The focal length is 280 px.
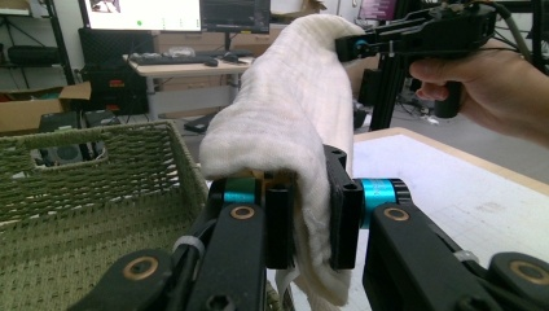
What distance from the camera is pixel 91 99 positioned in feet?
8.09

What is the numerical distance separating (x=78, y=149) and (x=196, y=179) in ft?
4.65

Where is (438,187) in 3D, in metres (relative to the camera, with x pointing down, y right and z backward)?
(0.058, 0.298, -0.510)

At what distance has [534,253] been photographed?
37.1 cm

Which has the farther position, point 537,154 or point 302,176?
point 537,154

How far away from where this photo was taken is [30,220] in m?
0.36

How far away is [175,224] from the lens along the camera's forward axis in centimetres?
37.0

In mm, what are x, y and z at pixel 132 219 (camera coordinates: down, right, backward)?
(86, -190, -374)

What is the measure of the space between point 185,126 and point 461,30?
2326 mm

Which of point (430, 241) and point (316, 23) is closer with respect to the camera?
point (430, 241)

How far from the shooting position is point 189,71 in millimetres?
1436

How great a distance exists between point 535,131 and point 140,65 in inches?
62.96

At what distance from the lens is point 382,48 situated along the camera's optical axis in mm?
267

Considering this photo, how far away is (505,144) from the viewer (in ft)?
8.26

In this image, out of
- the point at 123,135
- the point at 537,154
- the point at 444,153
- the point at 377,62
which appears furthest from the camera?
the point at 377,62

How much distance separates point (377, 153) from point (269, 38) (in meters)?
2.43

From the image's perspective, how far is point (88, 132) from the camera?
0.36 m

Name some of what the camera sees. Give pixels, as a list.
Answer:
- towel (285,117)
